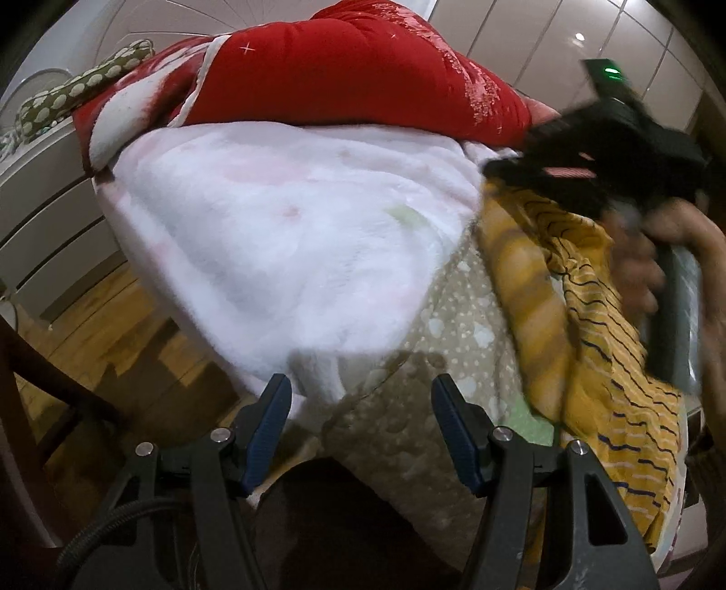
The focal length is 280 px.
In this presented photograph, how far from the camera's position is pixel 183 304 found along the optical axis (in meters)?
0.19

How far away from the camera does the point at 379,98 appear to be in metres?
0.29

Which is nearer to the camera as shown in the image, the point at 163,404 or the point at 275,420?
the point at 275,420

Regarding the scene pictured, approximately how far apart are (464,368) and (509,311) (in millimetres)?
66

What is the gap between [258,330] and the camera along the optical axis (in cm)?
16.4

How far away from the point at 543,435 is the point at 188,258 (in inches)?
12.00

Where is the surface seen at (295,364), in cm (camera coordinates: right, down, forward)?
(-3.8, 3.3, 15.3)

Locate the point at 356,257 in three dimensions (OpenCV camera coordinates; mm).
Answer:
(-4, -32, 182)

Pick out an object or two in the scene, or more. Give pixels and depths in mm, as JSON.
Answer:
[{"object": "beige dotted quilt", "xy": [453, 345], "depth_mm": 166}, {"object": "white fleece blanket", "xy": [290, 226], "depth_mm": 179}, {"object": "red pillow", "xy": [340, 76], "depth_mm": 240}]

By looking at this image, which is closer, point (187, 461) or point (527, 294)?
point (187, 461)

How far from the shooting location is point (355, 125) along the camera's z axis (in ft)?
1.05

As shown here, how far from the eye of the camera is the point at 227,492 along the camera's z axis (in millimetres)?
51

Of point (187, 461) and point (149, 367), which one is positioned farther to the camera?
point (149, 367)

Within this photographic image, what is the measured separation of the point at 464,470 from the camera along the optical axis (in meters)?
0.07

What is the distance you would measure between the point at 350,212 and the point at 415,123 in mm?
281

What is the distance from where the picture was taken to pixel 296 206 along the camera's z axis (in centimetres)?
19.1

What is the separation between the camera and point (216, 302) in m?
0.18

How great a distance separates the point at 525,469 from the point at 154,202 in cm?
30.9
